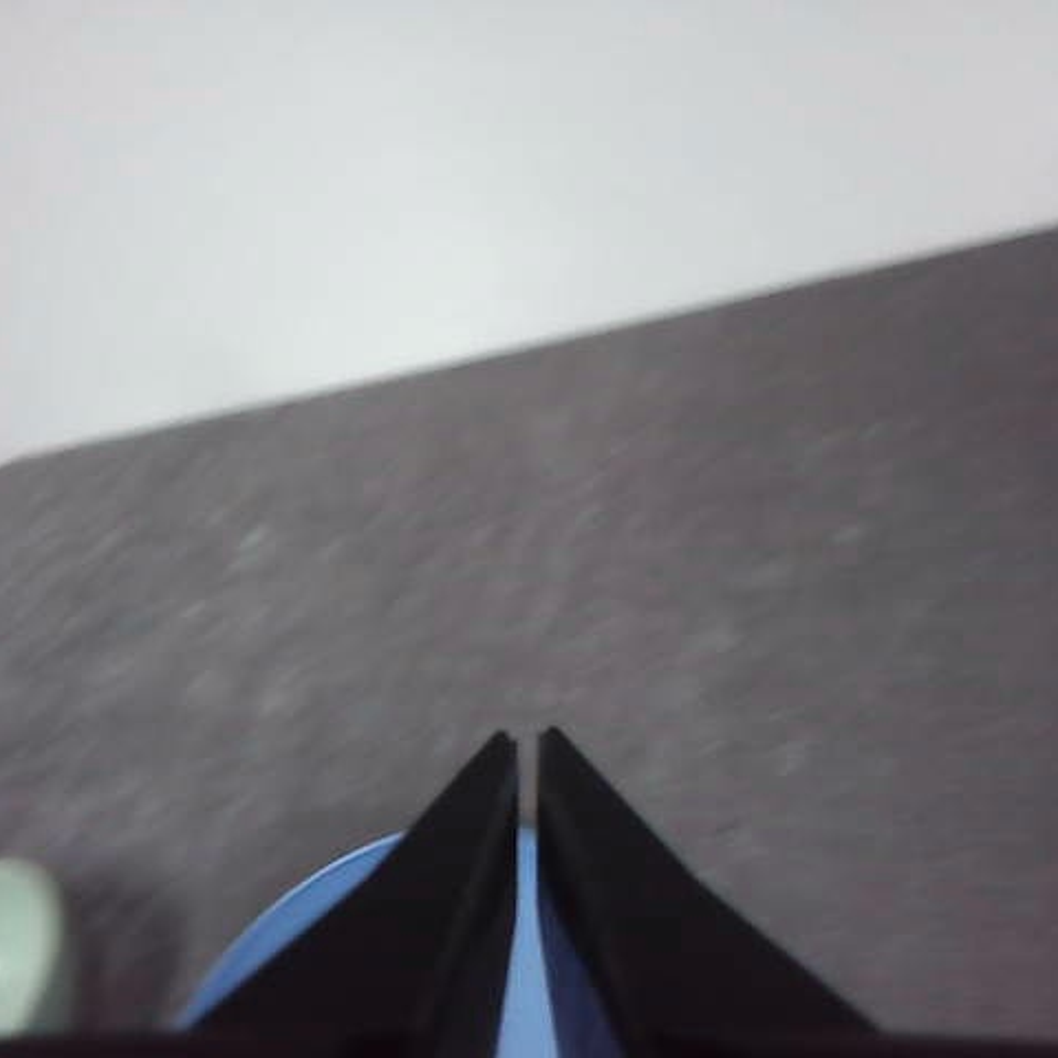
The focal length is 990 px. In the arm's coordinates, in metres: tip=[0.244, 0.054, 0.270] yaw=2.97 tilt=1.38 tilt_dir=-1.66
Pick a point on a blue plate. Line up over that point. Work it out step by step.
Blue plate: pixel (527, 1023)
Spot straight below the gripper: below the picture
Gap right in the picture ~ -0.099 m
Gap up in the picture ~ 0.119 m
Picture right, in the arm's axes = (cos(yaw), sin(yaw)) = (cos(2.97), sin(2.97)) = (-0.985, 0.171)
Picture up, in the arm's axes = (-sin(yaw), cos(yaw)) = (-0.171, -0.985)
Move = gap right * picture right + gap up * picture up = -0.099 * (-0.985, 0.171) + 0.119 * (-0.171, -0.985) = (0.077, -0.134) m
New position = tip + move = (0.244, 0.054) + (0.077, -0.134) = (0.321, -0.080) m
Length of the move = sqrt(0.077**2 + (-0.134)**2) = 0.155 m
Already lined up (within 0.02 m)? 0.155 >= 0.02, so no
